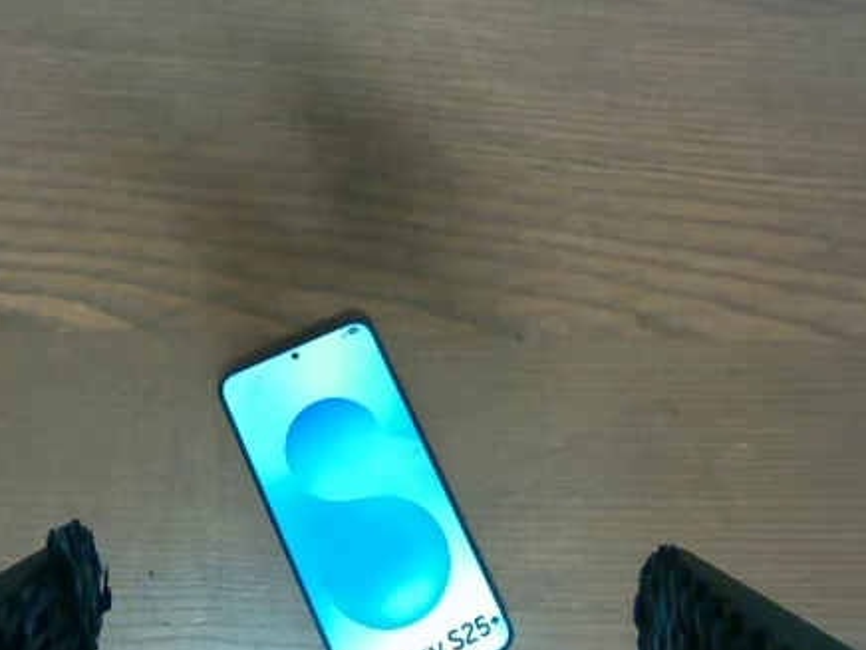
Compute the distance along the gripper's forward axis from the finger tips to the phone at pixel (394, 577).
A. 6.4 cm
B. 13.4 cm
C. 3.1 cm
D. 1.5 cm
B

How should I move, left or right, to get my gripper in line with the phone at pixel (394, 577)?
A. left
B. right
B

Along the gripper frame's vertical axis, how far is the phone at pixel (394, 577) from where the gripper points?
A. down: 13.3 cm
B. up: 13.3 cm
A

